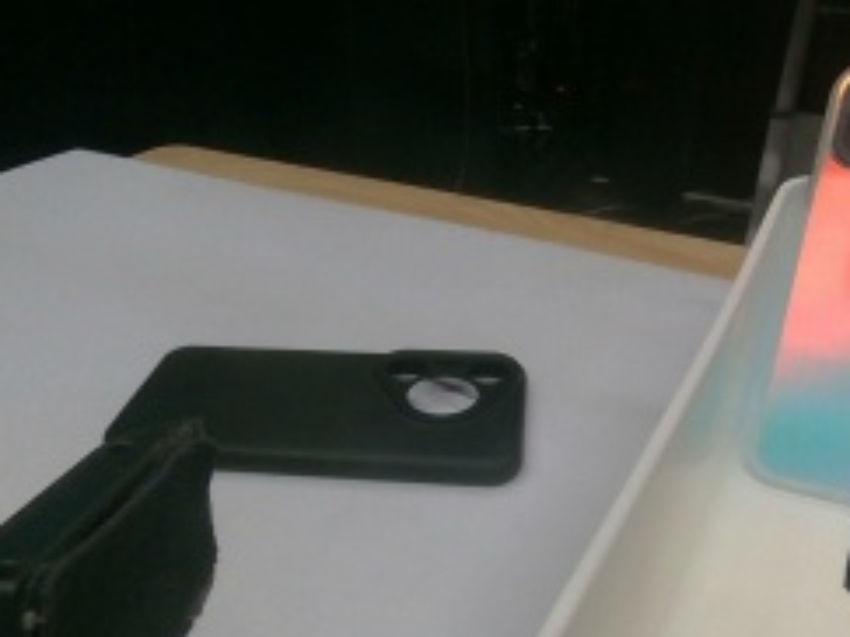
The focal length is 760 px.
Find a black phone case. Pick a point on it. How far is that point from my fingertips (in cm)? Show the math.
Where the fingertips would meet: at (513, 462), depth ≈ 11.2 cm
Black phone case: at (309, 411), depth ≈ 30.6 cm
Forward = object depth - fingertip depth = 30.6 - 11.2 = 19.4 cm
Right of the fingertips ≈ -6.6 cm
Down from the fingertips ≈ -0.9 cm
Total distance = √(forward² + right² + down²) = √(19.4² + (-6.6)² + (-0.9)²) = 20.5 cm
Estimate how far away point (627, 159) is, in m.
1.890
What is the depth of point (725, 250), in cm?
49.5
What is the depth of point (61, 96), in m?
1.249
